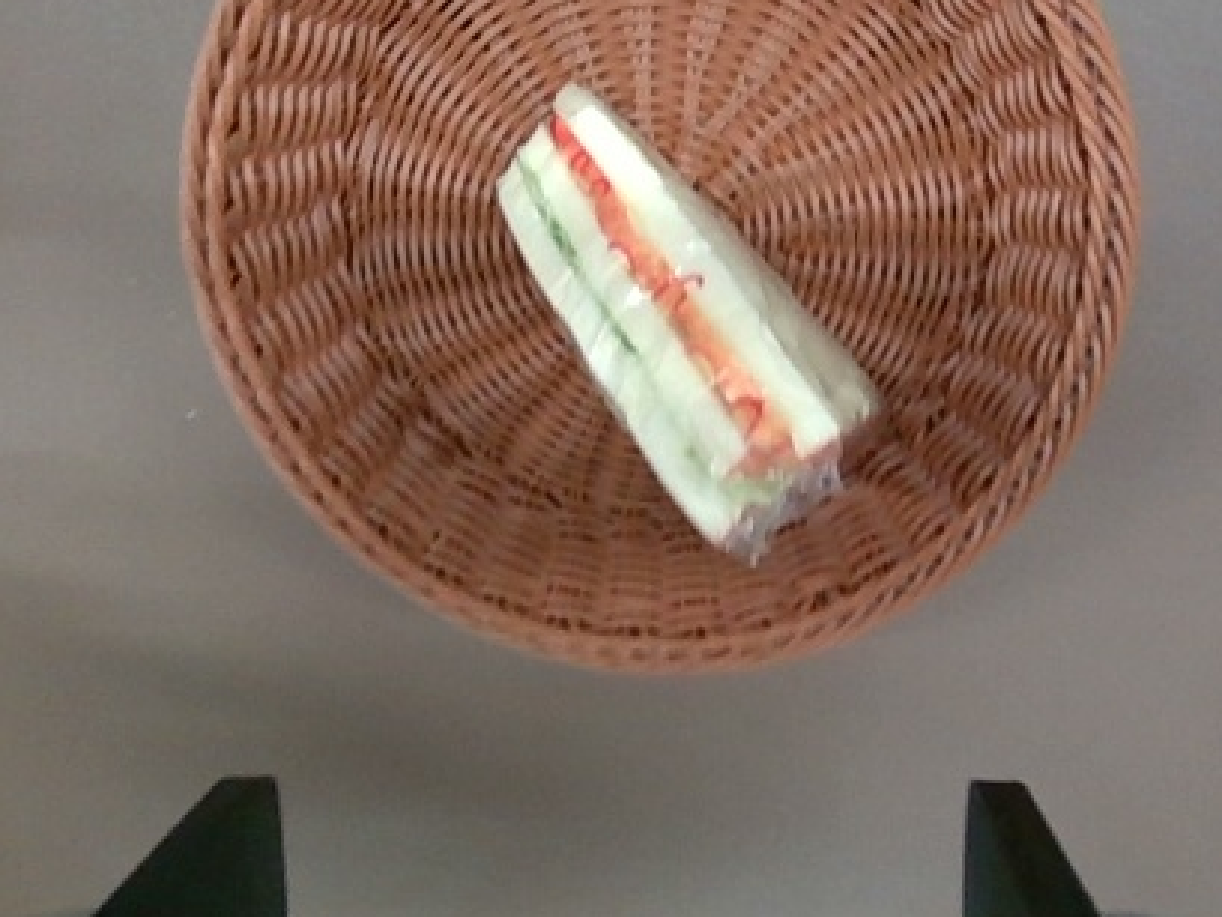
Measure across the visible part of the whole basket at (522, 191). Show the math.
Real size ≈ 28.6 cm
Edge pixels: (186, 191), (1136, 191)
Apparent size = 1136 − 186 = 950 px
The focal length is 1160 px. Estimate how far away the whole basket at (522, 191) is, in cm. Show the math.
Depth = focal length × real size / apparent size = 1160 × 28.6 / 950 = 34.9 cm
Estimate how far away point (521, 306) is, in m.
0.402
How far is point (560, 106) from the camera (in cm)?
35.9
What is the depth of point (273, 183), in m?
0.367
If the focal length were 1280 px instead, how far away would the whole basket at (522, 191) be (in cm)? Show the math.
Depth = focal length × real size / apparent size = 1280 × 28.6 / 950 = 38.5 cm
